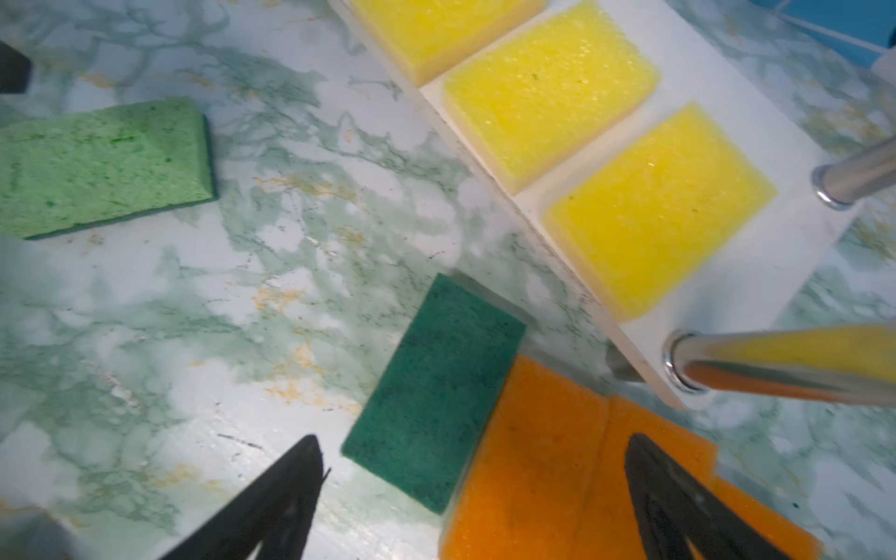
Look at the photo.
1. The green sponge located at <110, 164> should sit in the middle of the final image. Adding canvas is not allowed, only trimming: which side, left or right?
right
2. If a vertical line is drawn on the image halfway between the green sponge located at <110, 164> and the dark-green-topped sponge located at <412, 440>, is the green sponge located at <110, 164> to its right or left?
left
